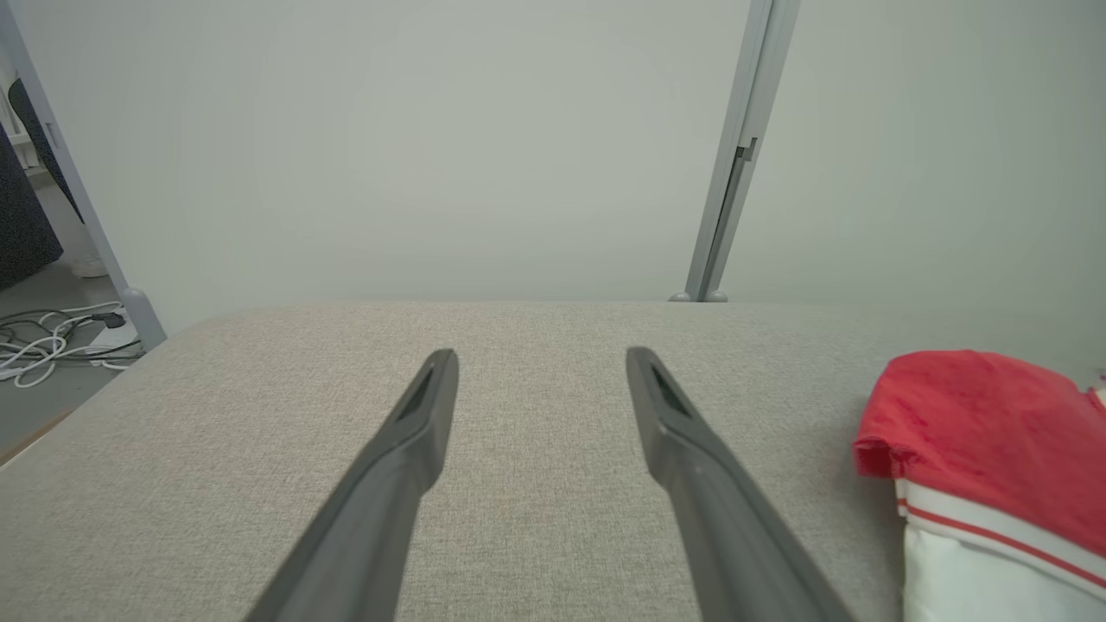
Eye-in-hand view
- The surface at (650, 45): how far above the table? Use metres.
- 0.245 meters
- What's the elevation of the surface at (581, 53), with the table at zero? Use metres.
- 0.233 meters
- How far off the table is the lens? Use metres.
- 0.199 meters
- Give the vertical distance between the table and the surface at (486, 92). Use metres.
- 0.184 meters
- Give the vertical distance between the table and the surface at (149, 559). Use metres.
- 0.000 meters
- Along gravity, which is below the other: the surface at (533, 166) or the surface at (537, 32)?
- The surface at (533, 166)
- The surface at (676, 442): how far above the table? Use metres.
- 0.141 meters
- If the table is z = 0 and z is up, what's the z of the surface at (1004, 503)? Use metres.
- 0.037 meters
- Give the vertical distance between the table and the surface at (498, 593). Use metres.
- 0.000 meters
